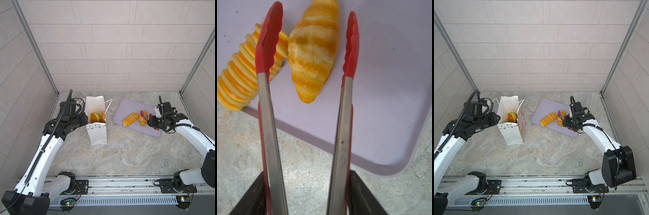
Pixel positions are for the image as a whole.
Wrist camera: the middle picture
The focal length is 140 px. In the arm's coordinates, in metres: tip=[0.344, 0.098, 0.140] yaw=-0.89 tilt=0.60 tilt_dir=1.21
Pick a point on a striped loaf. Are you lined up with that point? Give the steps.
Striped loaf: at (313, 47)
Where the gripper would land, going straight down: (332, 137)
Error right in the image: about -0.013 m
Error up in the image: about 0.107 m
Image right, in the arm's axes = (cos(yaw), sin(yaw)) = (cos(-0.89), sin(-0.89)) = (0.629, -0.777)
Image up, in the arm's axes = (-sin(yaw), cos(yaw)) = (0.777, 0.629)
Move = error right * image right + error up * image up = -0.013 * (0.629, -0.777) + 0.107 * (0.777, 0.629) = (0.075, 0.077) m
New position = tip + move = (0.344, 0.098) + (0.075, 0.077) = (0.419, 0.175) m
Length of the move = sqrt(0.075^2 + 0.077^2) = 0.107 m
Lined up (within 0.02 m)? 0.107 >= 0.02, so no
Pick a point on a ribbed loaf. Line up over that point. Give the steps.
Ribbed loaf: at (244, 72)
Where the gripper would land, going straight down: (332, 137)
Error right in the image: about -0.114 m
Error up in the image: about 0.088 m
Image right, in the arm's axes = (cos(yaw), sin(yaw)) = (cos(-0.89), sin(-0.89)) = (0.629, -0.777)
Image up, in the arm's axes = (-sin(yaw), cos(yaw)) = (0.777, 0.629)
Move = error right * image right + error up * image up = -0.114 * (0.629, -0.777) + 0.088 * (0.777, 0.629) = (-0.003, 0.144) m
New position = tip + move = (0.344, 0.098) + (-0.003, 0.144) = (0.341, 0.242) m
Length of the move = sqrt((-0.003)^2 + 0.144^2) = 0.144 m
Lined up already (within 0.02 m)? 0.144 >= 0.02, so no
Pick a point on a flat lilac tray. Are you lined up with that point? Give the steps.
Flat lilac tray: at (398, 70)
Where the gripper would land, going straight down: (332, 137)
Error right in the image: about 0.085 m
Error up in the image: about 0.086 m
Image right, in the arm's axes = (cos(yaw), sin(yaw)) = (cos(-0.89), sin(-0.89)) = (0.629, -0.777)
Image up, in the arm's axes = (-sin(yaw), cos(yaw)) = (0.777, 0.629)
Move = error right * image right + error up * image up = 0.085 * (0.629, -0.777) + 0.086 * (0.777, 0.629) = (0.120, -0.012) m
New position = tip + move = (0.344, 0.098) + (0.120, -0.012) = (0.464, 0.086) m
Length of the move = sqrt(0.120^2 + (-0.012)^2) = 0.121 m
Lined up (within 0.02 m)? 0.121 >= 0.02, so no
